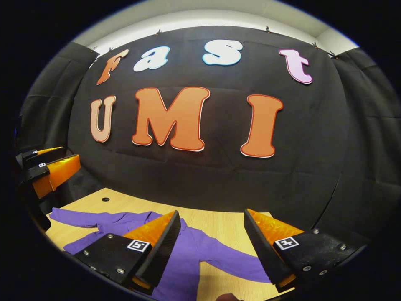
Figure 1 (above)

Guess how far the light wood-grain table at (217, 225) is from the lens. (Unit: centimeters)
about 54.4 cm
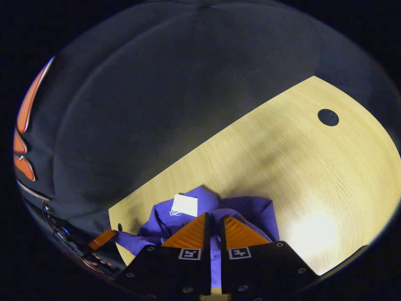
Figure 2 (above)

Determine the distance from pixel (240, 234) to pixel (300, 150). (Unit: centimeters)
about 21.9 cm
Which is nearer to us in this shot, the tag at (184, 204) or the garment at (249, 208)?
the garment
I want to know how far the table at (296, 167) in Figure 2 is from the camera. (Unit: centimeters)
about 20.1 cm
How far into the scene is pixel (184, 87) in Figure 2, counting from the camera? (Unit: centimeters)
about 18.1 cm
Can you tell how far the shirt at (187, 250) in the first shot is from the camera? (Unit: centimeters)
about 34.0 cm
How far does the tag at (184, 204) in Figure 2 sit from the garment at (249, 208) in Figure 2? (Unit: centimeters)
about 14.4 cm
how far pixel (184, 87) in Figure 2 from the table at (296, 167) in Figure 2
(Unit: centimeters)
about 25.0 cm
